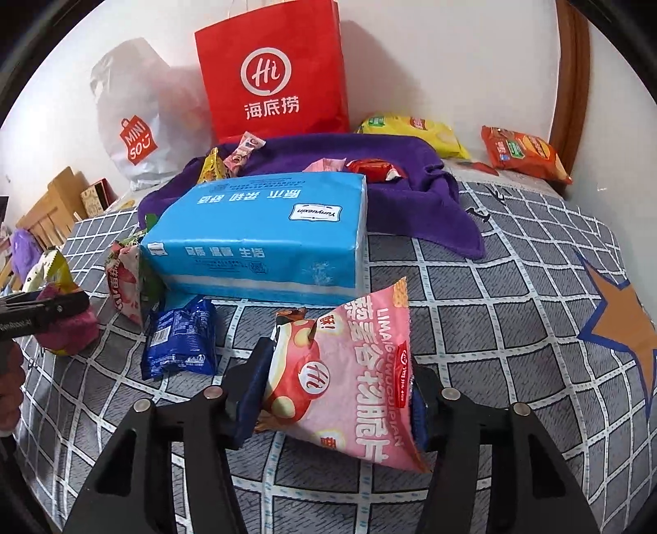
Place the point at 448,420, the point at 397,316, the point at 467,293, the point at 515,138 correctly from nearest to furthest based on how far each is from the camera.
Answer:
1. the point at 448,420
2. the point at 397,316
3. the point at 467,293
4. the point at 515,138

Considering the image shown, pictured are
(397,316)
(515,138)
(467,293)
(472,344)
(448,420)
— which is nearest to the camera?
(448,420)

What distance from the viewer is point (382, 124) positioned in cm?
34.4

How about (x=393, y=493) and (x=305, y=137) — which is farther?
(x=305, y=137)

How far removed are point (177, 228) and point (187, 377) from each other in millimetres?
97

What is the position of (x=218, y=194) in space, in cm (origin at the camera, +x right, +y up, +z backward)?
(-8.3, 6.2, -16.2)

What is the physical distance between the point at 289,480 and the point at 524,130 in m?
0.643

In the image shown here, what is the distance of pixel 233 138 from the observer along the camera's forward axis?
0.366 m

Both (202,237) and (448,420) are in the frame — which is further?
(202,237)

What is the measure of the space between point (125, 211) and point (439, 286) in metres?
0.442

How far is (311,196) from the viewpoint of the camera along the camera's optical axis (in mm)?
145

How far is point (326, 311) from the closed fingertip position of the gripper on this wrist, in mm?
33

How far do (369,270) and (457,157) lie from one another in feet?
0.987

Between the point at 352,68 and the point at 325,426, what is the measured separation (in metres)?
0.508

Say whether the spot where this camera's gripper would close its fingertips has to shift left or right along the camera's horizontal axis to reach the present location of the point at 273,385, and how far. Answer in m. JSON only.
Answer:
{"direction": "left", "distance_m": 0.023}

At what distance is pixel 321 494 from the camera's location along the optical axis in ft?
0.263

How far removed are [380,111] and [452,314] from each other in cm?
42.3

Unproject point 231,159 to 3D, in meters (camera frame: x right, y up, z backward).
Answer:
(-0.146, 0.173, -0.313)

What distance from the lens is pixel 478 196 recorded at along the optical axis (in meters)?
0.244

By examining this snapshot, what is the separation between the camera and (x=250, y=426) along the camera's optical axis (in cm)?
7.0

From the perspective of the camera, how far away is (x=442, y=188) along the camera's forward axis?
0.644 ft

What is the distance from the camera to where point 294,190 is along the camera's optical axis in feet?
0.495

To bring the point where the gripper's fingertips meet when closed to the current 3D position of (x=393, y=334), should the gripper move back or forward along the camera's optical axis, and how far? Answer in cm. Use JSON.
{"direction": "back", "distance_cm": 4.8}

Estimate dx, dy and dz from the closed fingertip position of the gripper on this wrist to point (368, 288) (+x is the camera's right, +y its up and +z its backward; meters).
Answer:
(0.023, 0.031, -0.041)

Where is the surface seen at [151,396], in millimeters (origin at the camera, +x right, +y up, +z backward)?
(-115, -74, -117)

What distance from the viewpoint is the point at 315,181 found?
15.9 centimetres

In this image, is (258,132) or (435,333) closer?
(435,333)
